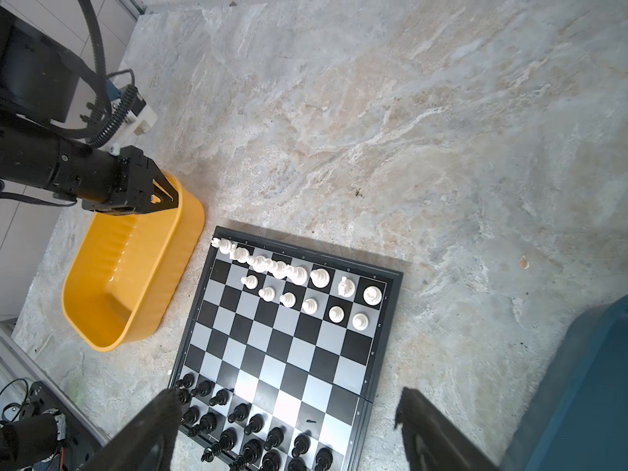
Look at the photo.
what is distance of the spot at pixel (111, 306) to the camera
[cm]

40.8 centimetres

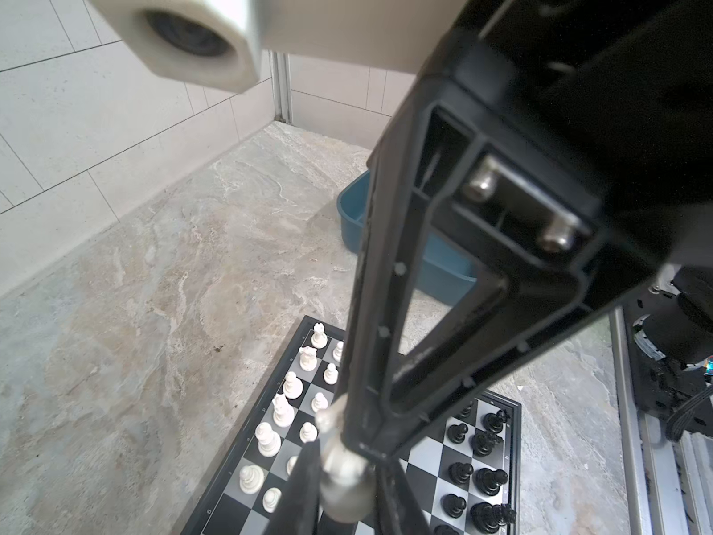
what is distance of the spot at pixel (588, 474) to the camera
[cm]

29.4 centimetres

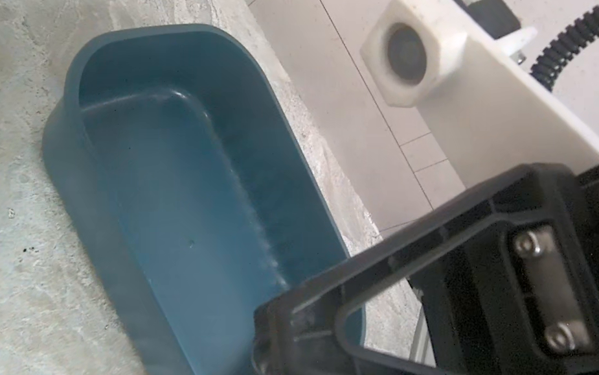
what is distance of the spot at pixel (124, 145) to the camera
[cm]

29.0 centimetres

